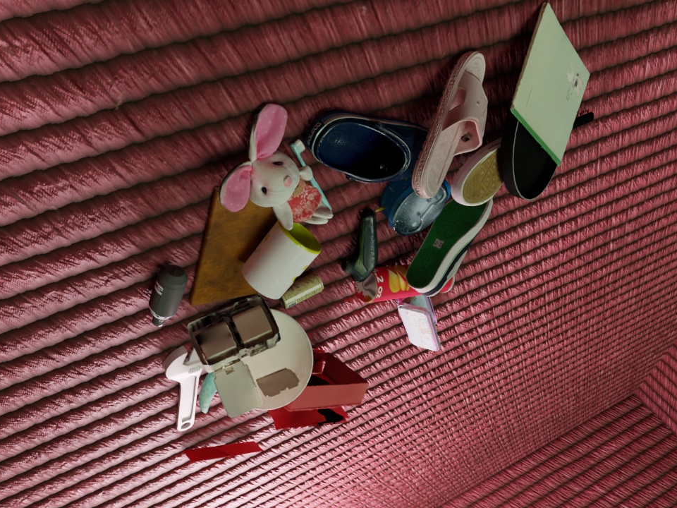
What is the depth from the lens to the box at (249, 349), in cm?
109.2
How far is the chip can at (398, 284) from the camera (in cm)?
130.9
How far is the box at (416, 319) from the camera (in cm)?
146.3
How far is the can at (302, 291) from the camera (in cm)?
117.5
